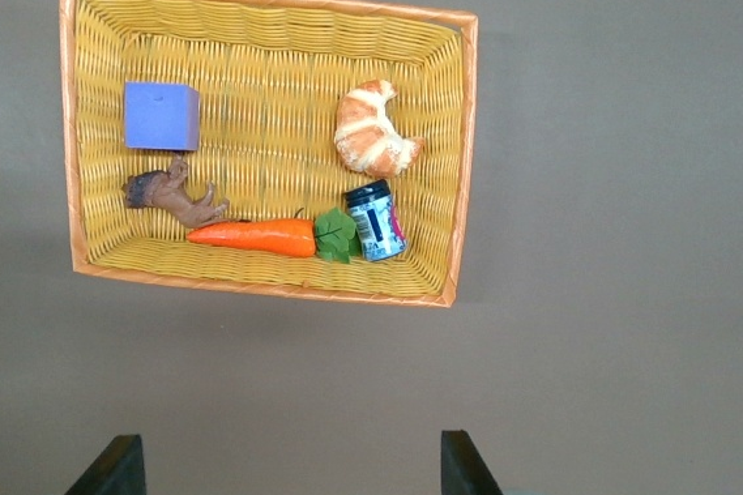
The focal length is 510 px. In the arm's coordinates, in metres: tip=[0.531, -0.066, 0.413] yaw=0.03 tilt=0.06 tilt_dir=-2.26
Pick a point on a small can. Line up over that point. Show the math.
Small can: at (370, 201)
Where the gripper would land: (327, 255)
Gap right in the image ~ 0.044 m
Gap up in the image ~ 0.057 m
Image right, in the arm's axes = (cos(yaw), sin(yaw)) = (cos(0.03), sin(0.03)) = (1.000, 0.030)
Image up, in the arm's axes = (-sin(yaw), cos(yaw)) = (-0.030, 1.000)
Move = gap right * image right + gap up * image up = 0.044 * (1.000, 0.030) + 0.057 * (-0.030, 1.000) = (0.042, 0.058) m
Goal = tip + move = (0.531, -0.066) + (0.042, 0.058) = (0.573, -0.008) m
Length of the move = sqrt(0.042**2 + 0.058**2) = 0.072 m
Lined up already (within 0.02 m)? 0.072 >= 0.02, so no
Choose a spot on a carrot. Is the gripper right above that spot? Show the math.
Carrot: at (289, 237)
Where the gripper would land: (327, 255)
Gap right in the image ~ -0.040 m
Gap up in the image ~ 0.020 m
Image right, in the arm's axes = (cos(yaw), sin(yaw)) = (cos(0.03), sin(0.03)) = (1.000, 0.030)
Image up, in the arm's axes = (-sin(yaw), cos(yaw)) = (-0.030, 1.000)
Move = gap right * image right + gap up * image up = -0.040 * (1.000, 0.030) + 0.020 * (-0.030, 1.000) = (-0.041, 0.019) m
Goal = tip + move = (0.531, -0.066) + (-0.041, 0.019) = (0.490, -0.047) m
Length of the move = sqrt((-0.041)**2 + 0.019**2) = 0.045 m
Lined up (within 0.02 m)? 0.045 >= 0.02, so no
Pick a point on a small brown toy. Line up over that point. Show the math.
Small brown toy: at (156, 188)
Where the gripper would land: (327, 255)
Gap right in the image ~ -0.180 m
Gap up in the image ~ 0.072 m
Image right, in the arm's axes = (cos(yaw), sin(yaw)) = (cos(0.03), sin(0.03)) = (1.000, 0.030)
Image up, in the arm's axes = (-sin(yaw), cos(yaw)) = (-0.030, 1.000)
Move = gap right * image right + gap up * image up = -0.180 * (1.000, 0.030) + 0.072 * (-0.030, 1.000) = (-0.182, 0.067) m
Goal = tip + move = (0.531, -0.066) + (-0.182, 0.067) = (0.349, 0.001) m
Length of the move = sqrt((-0.182)**2 + 0.067**2) = 0.194 m
Lined up already (within 0.02 m)? 0.194 >= 0.02, so no
